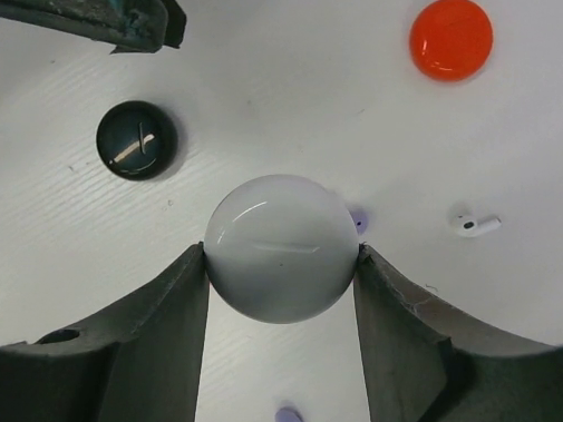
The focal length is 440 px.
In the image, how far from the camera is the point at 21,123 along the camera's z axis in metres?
0.280

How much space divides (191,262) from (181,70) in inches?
7.38

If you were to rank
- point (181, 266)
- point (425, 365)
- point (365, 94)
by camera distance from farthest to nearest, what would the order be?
point (365, 94)
point (181, 266)
point (425, 365)

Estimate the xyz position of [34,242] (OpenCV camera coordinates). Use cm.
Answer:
(-16.1, 2.0, 28.5)

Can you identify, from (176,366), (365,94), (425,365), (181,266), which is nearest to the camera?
(425,365)

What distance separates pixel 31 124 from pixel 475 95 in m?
0.284

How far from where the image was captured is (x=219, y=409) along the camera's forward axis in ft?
0.945

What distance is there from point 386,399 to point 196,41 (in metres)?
0.245

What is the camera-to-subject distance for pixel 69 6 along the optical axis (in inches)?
4.32

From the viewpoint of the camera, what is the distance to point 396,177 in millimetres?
276

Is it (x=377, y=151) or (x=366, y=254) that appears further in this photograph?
(x=377, y=151)

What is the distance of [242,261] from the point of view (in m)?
0.131

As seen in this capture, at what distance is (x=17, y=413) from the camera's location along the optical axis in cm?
4.5

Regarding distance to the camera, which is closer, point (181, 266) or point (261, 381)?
point (181, 266)

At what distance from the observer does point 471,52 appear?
0.253 m

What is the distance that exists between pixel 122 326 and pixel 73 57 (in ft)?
0.826

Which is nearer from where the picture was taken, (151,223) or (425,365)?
(425,365)

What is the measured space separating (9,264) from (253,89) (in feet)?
0.643

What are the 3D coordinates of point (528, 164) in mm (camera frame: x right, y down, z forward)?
(158, -30, 273)

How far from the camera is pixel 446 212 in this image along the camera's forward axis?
0.906 ft

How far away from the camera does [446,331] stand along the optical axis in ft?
0.252

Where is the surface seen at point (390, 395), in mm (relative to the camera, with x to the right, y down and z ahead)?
(23, 39, 91)

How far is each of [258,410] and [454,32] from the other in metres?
0.266
